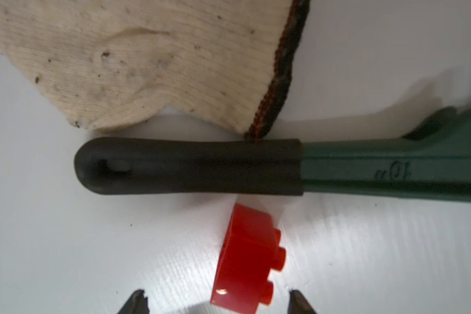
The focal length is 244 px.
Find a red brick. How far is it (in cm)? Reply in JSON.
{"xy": [248, 261], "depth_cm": 9.9}
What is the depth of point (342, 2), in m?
0.100
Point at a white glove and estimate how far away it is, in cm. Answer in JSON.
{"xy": [127, 42], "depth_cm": 10.2}
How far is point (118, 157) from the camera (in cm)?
10.7
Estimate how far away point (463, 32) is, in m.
0.095
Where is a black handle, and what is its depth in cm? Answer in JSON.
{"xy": [239, 167], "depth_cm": 10.3}
